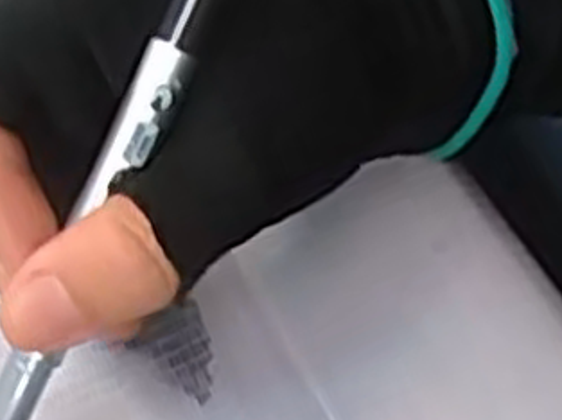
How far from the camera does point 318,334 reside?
0.293 metres

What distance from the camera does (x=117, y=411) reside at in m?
0.282

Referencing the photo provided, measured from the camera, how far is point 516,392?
293 millimetres

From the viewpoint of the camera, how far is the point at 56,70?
0.243 m

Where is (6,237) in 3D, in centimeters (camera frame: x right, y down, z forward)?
(-5.1, 0.5, 23.9)

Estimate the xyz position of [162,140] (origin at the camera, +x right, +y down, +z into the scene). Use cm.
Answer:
(-2.2, -1.3, 24.2)

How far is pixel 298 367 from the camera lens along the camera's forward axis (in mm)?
290

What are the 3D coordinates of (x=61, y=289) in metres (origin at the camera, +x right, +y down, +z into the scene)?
(-0.040, 0.015, 0.233)

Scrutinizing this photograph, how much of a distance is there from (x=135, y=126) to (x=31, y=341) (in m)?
0.045

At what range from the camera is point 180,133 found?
0.789ft

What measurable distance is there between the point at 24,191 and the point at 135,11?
0.040 metres

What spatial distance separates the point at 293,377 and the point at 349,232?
0.120 ft

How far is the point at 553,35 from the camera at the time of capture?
299 millimetres

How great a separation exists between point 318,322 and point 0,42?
99mm

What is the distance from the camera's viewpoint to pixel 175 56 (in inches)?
9.38

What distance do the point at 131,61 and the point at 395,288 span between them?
0.296ft

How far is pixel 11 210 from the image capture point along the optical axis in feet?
0.783
